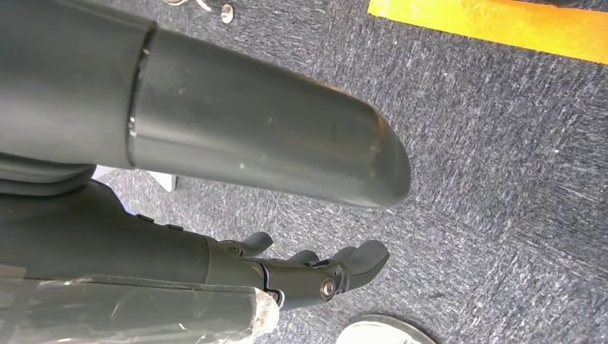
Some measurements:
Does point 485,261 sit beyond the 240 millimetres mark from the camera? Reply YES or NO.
YES
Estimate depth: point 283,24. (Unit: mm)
731
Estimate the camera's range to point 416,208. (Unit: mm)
616
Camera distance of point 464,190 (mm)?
557
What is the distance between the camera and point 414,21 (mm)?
558
